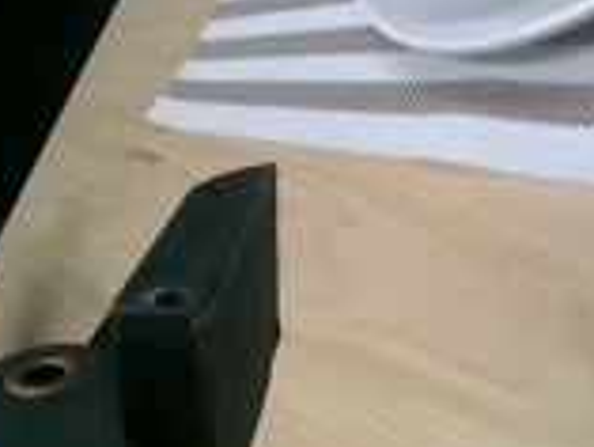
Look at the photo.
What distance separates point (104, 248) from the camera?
16.3 in or so.
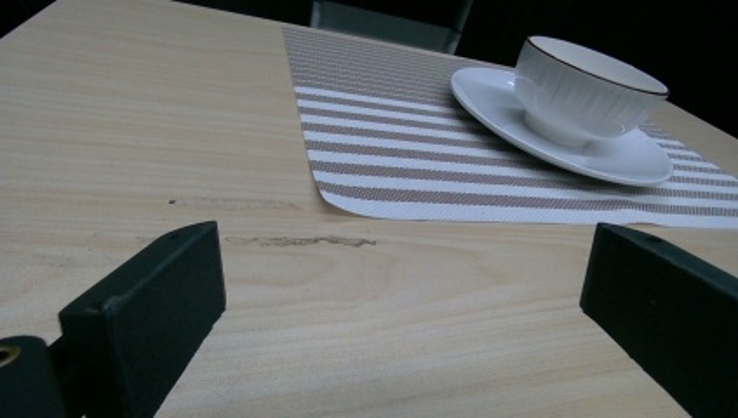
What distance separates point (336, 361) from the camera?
5.2 in or so.
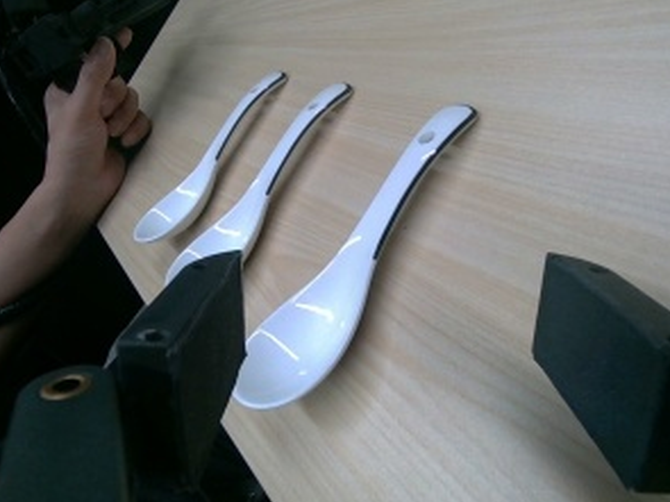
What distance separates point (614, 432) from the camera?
3.0 in or so.
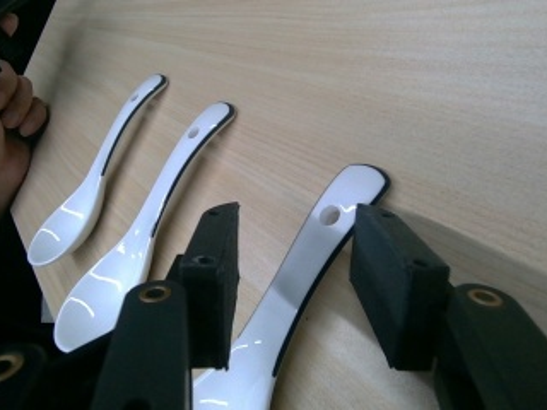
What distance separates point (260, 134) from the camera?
6.1 in or so.
